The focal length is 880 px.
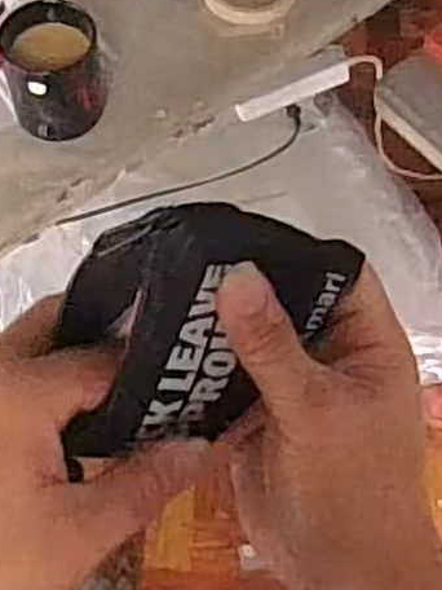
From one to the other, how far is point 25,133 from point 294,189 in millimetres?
484

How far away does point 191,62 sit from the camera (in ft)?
2.698

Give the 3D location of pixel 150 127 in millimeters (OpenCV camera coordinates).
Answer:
(-64, -153, 795)

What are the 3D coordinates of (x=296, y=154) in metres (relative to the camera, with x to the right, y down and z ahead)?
(0.101, -0.187, 1.170)

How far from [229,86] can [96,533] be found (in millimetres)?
622

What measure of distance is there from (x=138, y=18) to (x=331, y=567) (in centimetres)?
64.5

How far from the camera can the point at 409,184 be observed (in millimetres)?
1096

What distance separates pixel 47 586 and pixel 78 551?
0.013 meters

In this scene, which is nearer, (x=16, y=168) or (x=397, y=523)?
(x=397, y=523)

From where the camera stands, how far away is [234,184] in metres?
1.197

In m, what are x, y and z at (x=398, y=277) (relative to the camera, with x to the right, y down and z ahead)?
(0.201, -0.022, 1.025)

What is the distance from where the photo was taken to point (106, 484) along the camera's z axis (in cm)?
29.8

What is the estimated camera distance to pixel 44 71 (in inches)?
28.06

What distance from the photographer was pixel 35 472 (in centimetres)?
28.8

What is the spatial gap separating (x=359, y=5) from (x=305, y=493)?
70.1 cm

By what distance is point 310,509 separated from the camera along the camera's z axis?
31.7cm

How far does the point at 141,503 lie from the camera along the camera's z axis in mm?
301

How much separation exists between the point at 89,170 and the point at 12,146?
0.075 m

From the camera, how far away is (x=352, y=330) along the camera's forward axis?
34.7 cm
